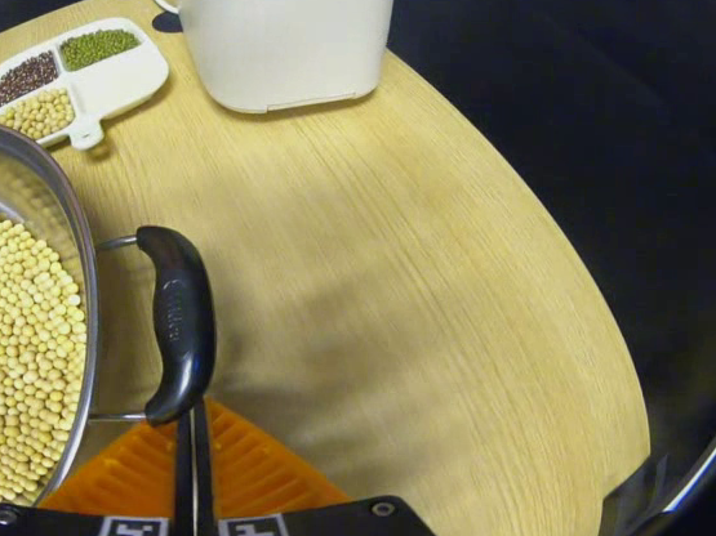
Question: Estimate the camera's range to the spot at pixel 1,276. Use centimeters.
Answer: About 15.8 cm.

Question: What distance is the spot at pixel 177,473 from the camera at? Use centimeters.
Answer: That's 8.7 cm.

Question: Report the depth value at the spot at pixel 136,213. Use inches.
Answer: Roughly 7.8 in from the viewpoint.

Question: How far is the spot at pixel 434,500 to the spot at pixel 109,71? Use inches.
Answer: About 14.4 in, straight-line.

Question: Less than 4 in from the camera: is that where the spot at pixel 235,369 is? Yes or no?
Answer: no

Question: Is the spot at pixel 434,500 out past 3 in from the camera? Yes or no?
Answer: yes

